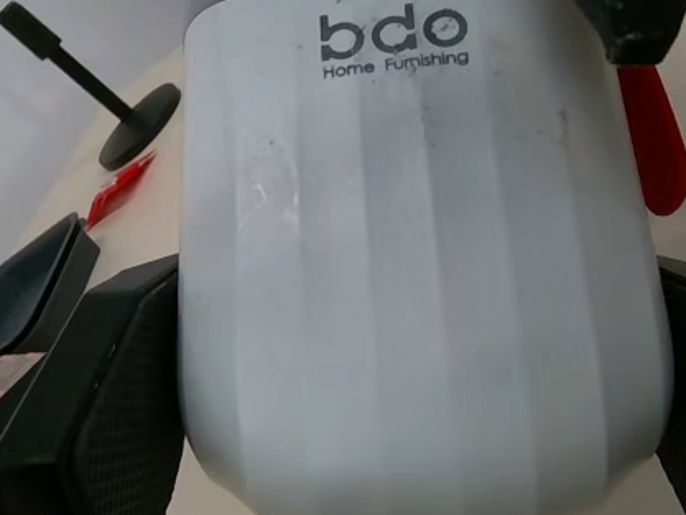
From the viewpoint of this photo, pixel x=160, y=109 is 596 mm away.
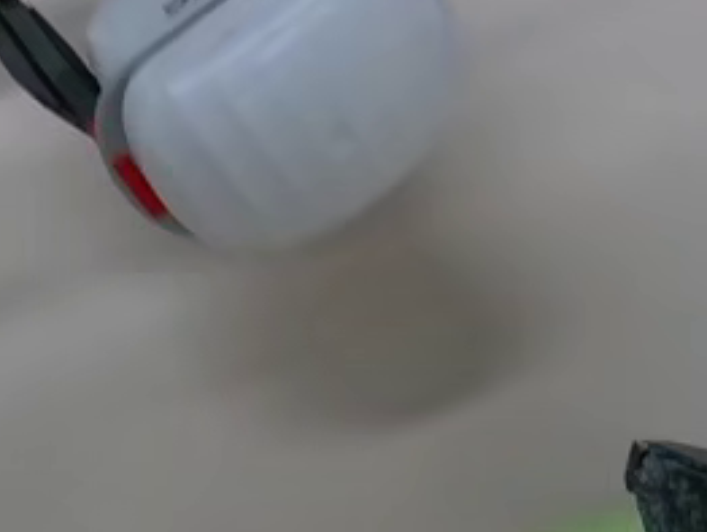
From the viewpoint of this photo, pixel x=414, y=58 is 187 mm away.
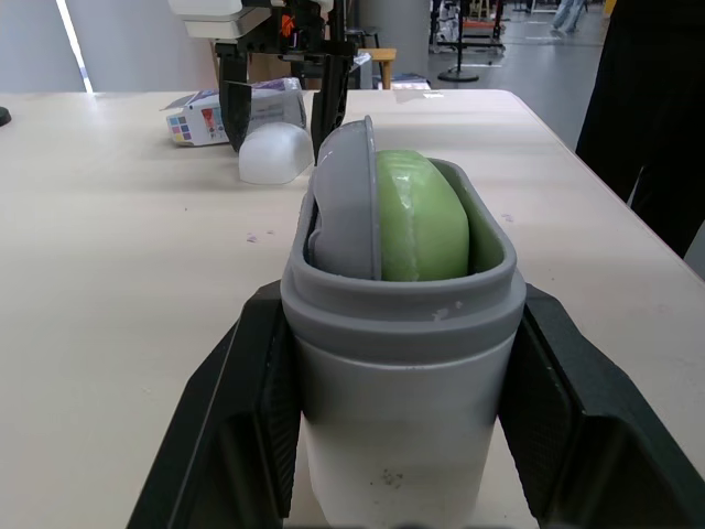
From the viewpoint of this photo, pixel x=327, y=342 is 65 mm away.
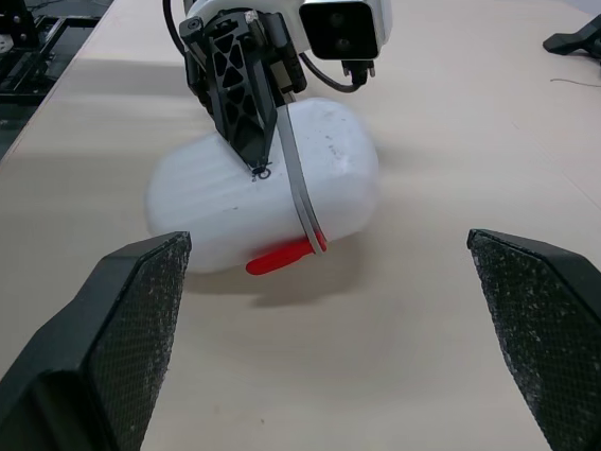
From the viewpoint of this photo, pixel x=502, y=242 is 90 mm away.
